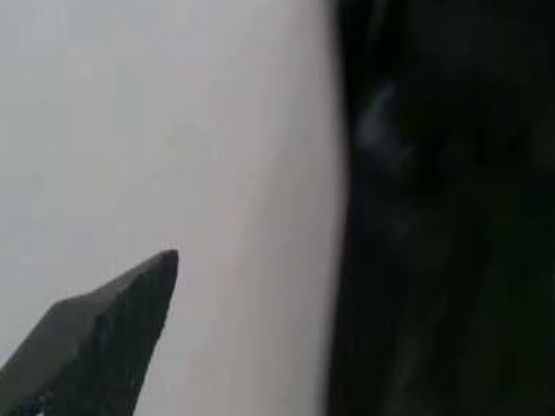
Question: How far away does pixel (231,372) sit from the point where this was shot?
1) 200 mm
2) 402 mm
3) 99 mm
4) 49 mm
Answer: 2)

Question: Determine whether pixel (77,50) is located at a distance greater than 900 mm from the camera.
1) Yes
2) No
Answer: 2)

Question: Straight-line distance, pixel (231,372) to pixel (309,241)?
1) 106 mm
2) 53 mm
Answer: 1)

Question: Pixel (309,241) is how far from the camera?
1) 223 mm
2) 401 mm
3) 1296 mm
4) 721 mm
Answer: 2)

